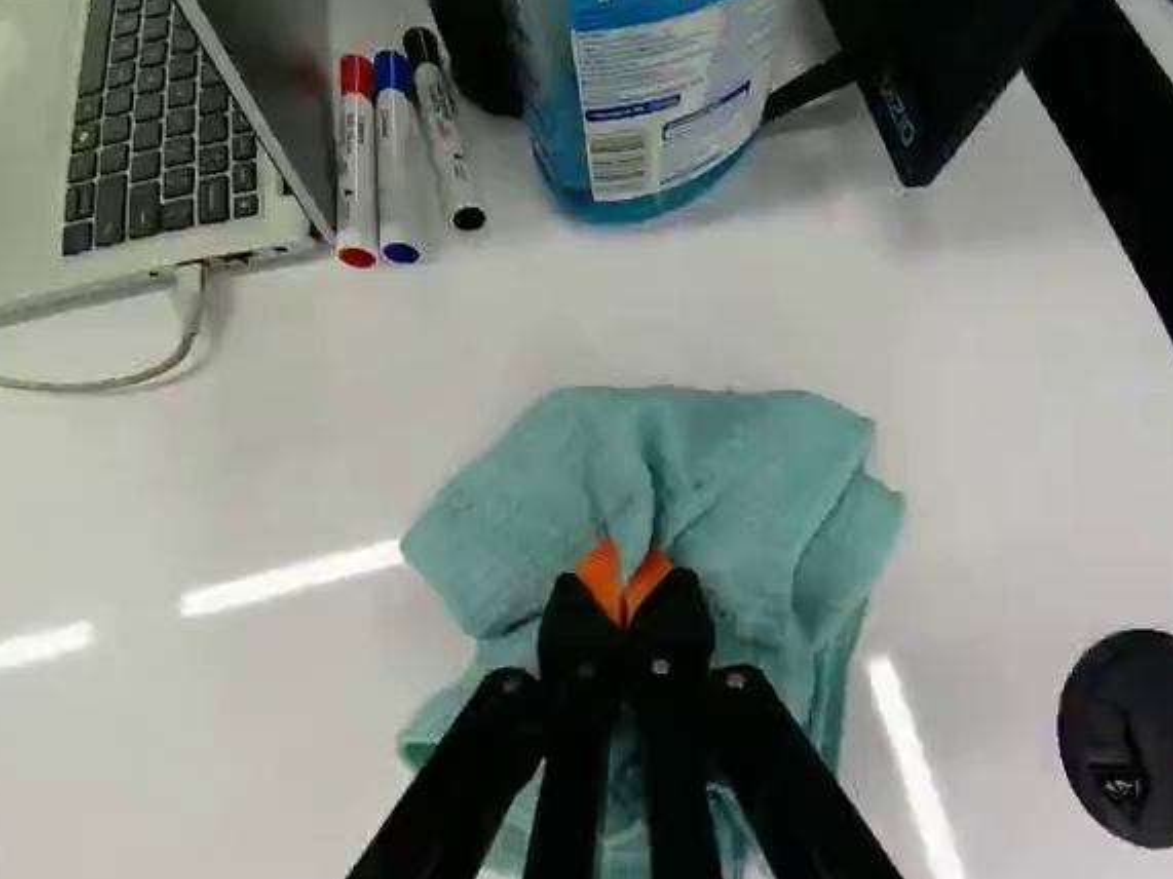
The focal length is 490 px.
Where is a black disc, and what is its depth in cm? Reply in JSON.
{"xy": [1151, 736], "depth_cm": 20.5}
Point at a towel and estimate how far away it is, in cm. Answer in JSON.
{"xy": [763, 475], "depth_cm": 20.2}
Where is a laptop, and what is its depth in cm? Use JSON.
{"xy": [144, 116], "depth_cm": 25.1}
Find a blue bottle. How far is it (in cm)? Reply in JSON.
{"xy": [650, 101], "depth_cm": 18.6}
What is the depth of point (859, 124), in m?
0.267
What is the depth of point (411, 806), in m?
0.096
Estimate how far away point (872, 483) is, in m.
0.207
